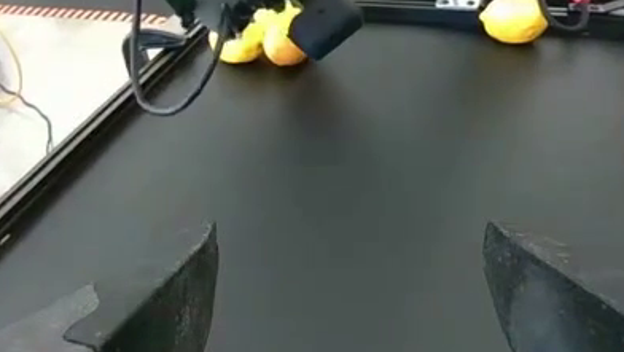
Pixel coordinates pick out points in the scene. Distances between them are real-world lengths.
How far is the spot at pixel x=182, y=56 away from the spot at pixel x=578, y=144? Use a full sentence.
From the spot at pixel x=182, y=56 to the spot at pixel x=578, y=144 it is 442 millimeters.
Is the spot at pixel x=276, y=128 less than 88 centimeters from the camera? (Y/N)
Y
